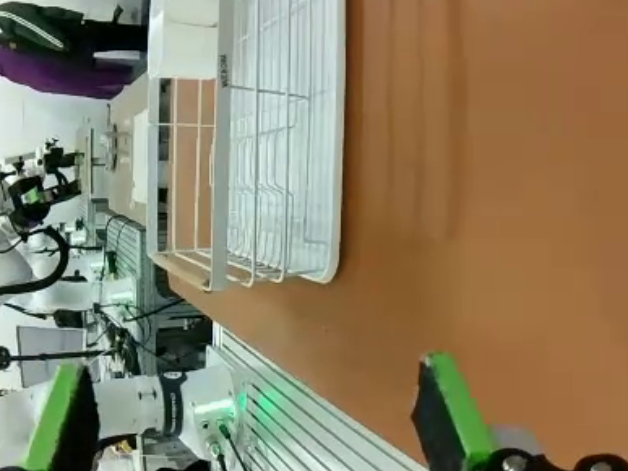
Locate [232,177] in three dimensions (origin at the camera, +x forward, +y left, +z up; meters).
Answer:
(0.892, 0.122, 0.087)

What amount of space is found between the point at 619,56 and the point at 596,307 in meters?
0.156

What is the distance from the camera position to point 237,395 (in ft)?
3.599

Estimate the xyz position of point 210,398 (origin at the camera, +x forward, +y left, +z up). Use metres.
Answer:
(1.084, 0.193, -0.309)

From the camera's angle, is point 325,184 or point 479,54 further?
point 325,184

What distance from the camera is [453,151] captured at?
0.467 m

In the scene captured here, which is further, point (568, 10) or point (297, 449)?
point (297, 449)

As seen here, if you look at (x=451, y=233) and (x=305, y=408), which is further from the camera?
(x=305, y=408)

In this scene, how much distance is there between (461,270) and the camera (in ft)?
1.501

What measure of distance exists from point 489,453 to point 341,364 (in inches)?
19.46

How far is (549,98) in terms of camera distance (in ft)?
1.235

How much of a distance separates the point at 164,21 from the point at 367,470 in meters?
0.626

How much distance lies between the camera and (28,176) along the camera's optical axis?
1.076 m

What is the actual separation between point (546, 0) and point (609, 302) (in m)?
0.208

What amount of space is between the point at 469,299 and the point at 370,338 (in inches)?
5.71

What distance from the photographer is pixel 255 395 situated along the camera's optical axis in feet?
3.390

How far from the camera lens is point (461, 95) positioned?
0.456 m

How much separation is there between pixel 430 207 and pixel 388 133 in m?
0.092

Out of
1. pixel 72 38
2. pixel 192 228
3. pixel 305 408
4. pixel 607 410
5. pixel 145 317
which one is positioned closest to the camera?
pixel 607 410

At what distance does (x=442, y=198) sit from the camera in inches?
18.82

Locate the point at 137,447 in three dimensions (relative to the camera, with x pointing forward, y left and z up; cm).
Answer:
(213.5, 67.4, -82.6)

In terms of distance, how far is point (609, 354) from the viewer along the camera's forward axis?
331 mm

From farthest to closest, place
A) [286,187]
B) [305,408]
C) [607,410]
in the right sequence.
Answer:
[305,408] > [286,187] > [607,410]
